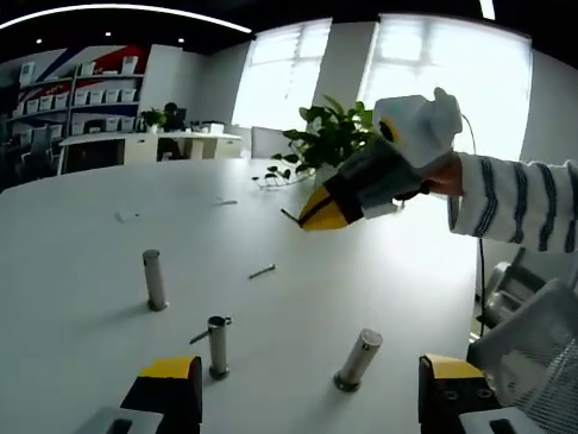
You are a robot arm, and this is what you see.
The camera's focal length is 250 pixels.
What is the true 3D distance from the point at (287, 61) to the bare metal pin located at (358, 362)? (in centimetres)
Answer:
~395.9 centimetres
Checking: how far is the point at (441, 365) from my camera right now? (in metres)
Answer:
~0.079 metres
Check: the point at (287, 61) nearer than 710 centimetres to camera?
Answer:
Yes
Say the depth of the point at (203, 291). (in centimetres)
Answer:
~28.6 centimetres
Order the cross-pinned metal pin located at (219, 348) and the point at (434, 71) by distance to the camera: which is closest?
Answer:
The cross-pinned metal pin located at (219, 348)
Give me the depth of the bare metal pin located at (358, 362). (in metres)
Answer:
~0.173 metres
